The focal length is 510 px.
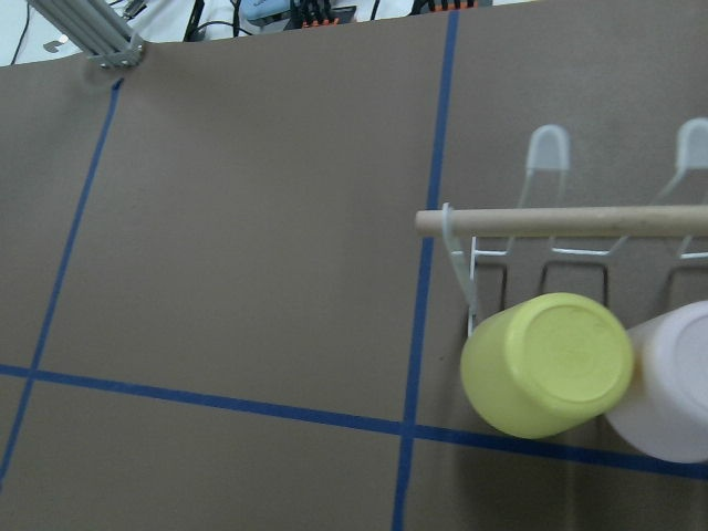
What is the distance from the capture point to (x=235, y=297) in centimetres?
47.6

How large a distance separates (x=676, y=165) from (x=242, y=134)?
15.62 inches

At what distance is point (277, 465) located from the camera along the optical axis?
414 millimetres

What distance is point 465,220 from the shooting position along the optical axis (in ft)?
0.806

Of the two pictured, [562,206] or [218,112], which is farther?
[218,112]

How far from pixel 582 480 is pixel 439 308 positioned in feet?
0.512

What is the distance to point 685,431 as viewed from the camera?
0.713 ft

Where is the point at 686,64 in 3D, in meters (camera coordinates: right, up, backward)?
(0.271, 0.163, -0.417)

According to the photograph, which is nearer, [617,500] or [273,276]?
[617,500]

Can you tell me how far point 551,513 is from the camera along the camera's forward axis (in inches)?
13.65

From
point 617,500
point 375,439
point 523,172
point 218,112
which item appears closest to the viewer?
point 617,500

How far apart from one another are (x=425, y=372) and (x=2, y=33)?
3.302 ft

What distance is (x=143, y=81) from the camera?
0.608 metres

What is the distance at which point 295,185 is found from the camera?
49.5 cm

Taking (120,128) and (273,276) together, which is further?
(120,128)

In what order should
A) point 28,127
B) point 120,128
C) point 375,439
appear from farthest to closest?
point 28,127, point 120,128, point 375,439

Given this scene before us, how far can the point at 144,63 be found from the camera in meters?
0.615

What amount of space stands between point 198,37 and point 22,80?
24.1 centimetres

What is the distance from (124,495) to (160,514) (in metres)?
0.042

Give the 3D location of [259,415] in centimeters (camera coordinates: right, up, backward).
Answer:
(-8.1, -12.8, -43.2)

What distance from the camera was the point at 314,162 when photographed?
0.497 metres

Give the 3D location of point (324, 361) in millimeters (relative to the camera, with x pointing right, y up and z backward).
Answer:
(-26, -82, -430)

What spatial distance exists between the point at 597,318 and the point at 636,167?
0.752 feet
